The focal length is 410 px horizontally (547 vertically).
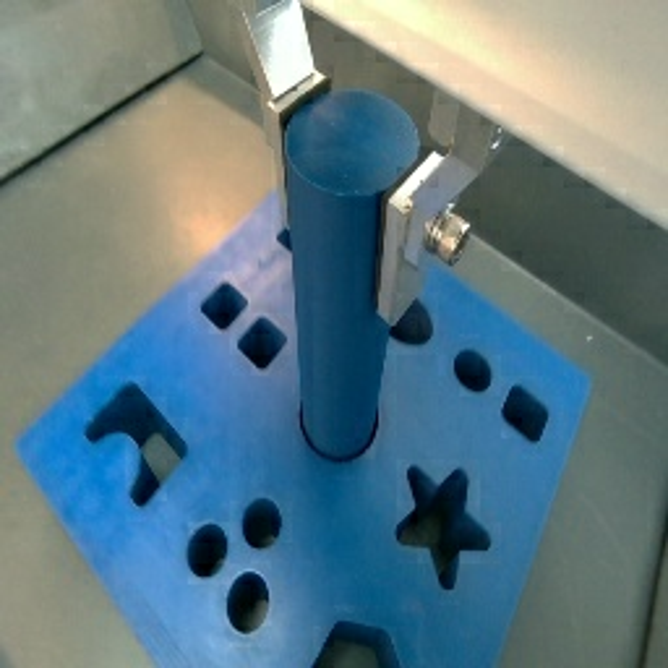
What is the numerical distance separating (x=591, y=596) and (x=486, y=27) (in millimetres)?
258

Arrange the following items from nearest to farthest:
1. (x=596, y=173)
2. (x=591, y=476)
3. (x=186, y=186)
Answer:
1. (x=596, y=173)
2. (x=591, y=476)
3. (x=186, y=186)

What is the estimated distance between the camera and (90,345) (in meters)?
0.294

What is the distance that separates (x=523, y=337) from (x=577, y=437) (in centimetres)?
7.9

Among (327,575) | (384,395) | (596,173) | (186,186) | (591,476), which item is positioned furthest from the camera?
(186,186)

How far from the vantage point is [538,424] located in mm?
238

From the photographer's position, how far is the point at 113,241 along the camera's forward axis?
33.9cm

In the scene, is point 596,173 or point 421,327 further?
point 421,327

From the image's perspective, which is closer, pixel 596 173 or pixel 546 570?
pixel 596 173

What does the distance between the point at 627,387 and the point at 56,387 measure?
1.357 ft

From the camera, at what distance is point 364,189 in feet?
0.344

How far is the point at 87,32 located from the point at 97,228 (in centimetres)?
15.8

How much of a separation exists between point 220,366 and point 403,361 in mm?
108

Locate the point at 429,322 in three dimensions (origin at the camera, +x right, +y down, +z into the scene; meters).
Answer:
(0.066, -0.006, 0.262)

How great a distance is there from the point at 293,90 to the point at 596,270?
11.43 inches

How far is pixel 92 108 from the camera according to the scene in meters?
0.401

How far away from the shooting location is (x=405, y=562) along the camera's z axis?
19.2 centimetres

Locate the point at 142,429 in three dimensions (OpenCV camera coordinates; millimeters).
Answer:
(-115, 45, 254)

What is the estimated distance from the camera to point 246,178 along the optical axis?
1.250 ft

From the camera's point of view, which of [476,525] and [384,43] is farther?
[476,525]

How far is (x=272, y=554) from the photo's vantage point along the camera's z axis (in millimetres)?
191

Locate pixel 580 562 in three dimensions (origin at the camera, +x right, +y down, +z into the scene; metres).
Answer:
(0.155, 0.105, 0.246)

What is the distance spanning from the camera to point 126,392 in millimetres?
231
